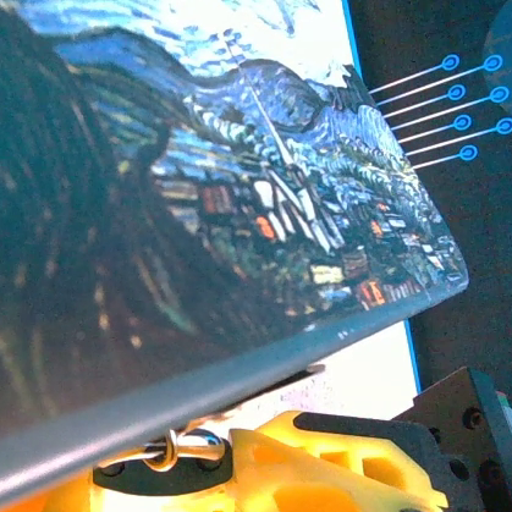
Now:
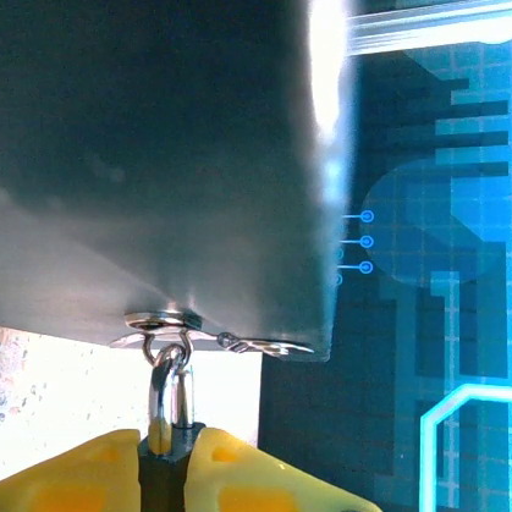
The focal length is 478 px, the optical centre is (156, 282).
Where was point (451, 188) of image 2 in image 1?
out of view
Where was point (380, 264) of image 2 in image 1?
out of view
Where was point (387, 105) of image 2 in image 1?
out of view
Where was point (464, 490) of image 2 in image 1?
out of view
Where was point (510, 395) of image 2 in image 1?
out of view
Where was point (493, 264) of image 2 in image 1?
out of view
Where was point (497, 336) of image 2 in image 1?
out of view
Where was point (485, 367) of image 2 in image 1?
out of view
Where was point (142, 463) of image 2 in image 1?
on the gripper
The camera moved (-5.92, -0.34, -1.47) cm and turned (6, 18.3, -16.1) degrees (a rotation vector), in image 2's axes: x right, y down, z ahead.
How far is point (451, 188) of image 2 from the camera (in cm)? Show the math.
In image 1: out of view, so can't triangulate
Estimated depth ≈ 64.2 cm
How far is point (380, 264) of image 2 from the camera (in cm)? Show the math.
In image 1: out of view, so can't triangulate
Estimated depth ≈ 65.8 cm
